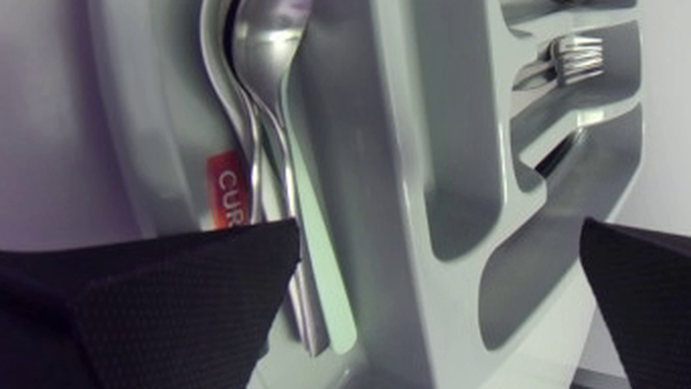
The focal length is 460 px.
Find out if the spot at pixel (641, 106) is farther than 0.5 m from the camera no
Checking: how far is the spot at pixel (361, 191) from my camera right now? approx. 0.137 m
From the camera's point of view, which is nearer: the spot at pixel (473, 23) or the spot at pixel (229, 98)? the spot at pixel (229, 98)
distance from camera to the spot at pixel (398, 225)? approx. 0.135 m
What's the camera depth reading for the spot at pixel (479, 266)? approx. 0.162 m
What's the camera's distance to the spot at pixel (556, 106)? approx. 0.263 m
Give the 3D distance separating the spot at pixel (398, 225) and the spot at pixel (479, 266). approx. 0.045 m
